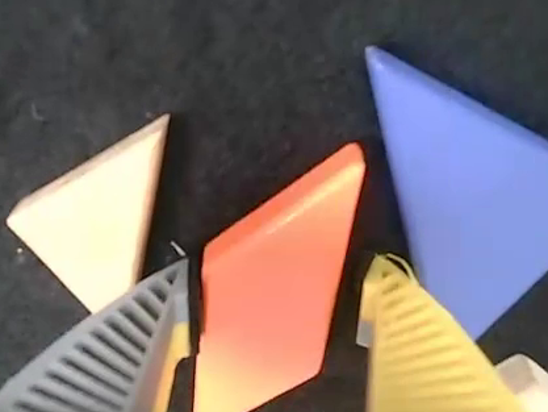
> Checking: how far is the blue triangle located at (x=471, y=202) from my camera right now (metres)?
0.099
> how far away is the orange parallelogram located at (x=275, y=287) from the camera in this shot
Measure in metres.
0.107
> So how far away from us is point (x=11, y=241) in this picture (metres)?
0.112
